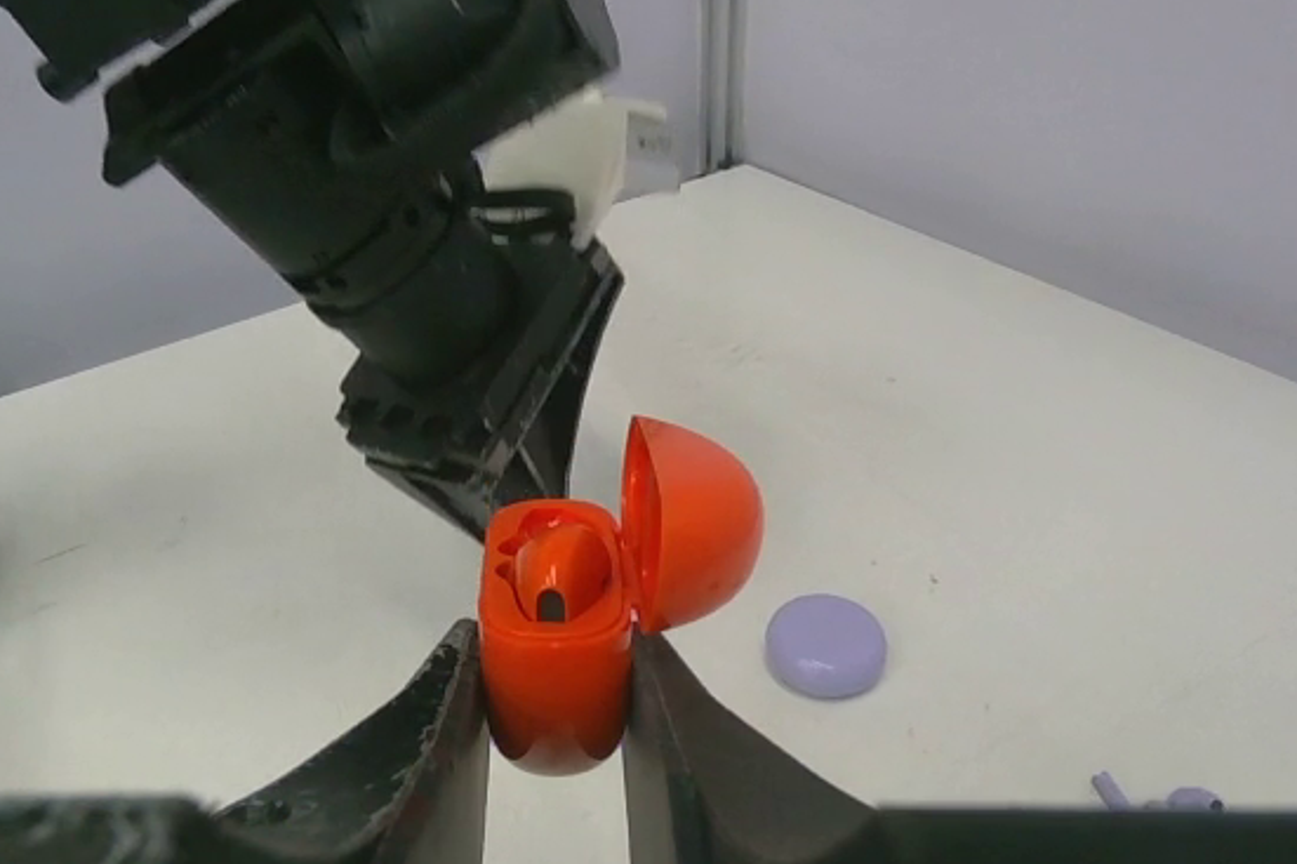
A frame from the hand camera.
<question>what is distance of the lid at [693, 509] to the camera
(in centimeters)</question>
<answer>11.3 cm</answer>
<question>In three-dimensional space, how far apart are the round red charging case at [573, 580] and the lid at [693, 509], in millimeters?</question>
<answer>18 mm</answer>
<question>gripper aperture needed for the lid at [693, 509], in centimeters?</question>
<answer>1.9 cm</answer>
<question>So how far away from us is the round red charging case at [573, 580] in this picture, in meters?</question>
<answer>0.118 m</answer>
